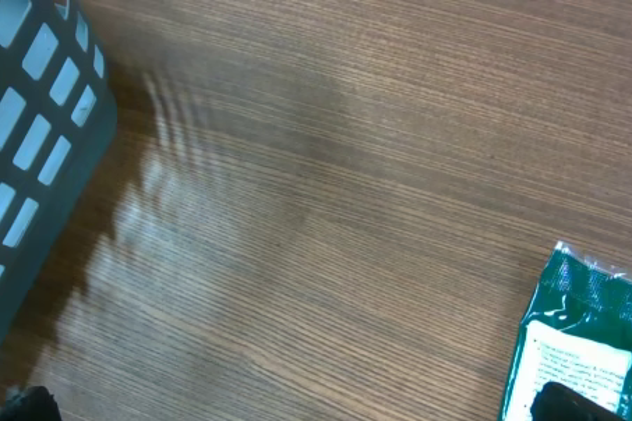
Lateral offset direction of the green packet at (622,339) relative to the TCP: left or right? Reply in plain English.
To grasp the green packet at (622,339), the jaws have to slide right.
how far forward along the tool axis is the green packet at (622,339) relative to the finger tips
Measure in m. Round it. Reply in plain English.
The gripper's remaining advance to be level with the green packet at (622,339) is 0.12 m.
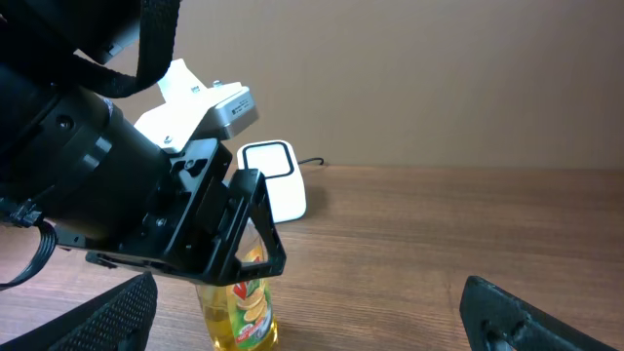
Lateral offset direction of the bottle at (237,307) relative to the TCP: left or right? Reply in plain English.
To grasp the bottle at (237,307), the jaws have to slide left.
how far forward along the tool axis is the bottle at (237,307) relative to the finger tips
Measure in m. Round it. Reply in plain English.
The gripper's remaining advance to be level with the bottle at (237,307) is 0.11 m.
